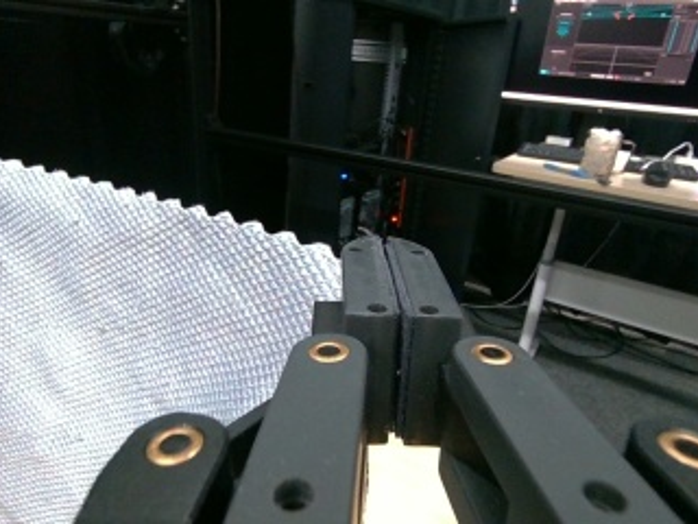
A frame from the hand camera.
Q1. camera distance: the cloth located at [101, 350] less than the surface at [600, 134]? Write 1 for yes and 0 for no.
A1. 1

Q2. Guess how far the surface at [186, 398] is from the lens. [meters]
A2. 0.180 m

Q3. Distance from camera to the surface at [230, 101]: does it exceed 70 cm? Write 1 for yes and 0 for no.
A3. 1

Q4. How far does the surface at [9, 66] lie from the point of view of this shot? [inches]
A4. 39.0 in

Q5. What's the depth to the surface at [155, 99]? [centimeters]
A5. 130.6 cm

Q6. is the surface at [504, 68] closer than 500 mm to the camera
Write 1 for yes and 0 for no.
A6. 0

